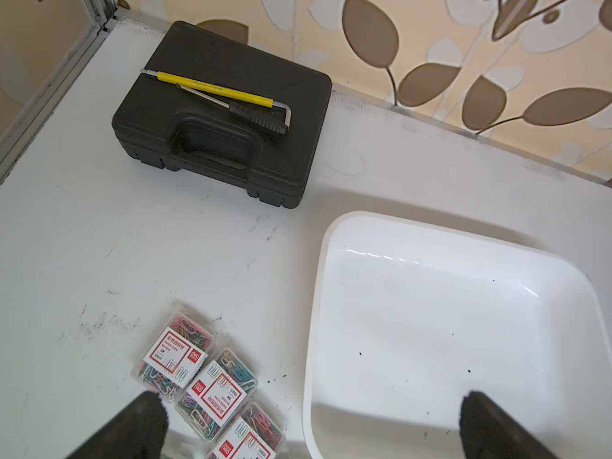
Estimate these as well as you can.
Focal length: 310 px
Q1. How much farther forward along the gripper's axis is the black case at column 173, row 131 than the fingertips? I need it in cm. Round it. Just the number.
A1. 31

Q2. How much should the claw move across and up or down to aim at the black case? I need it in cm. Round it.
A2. left: 16; up: 3

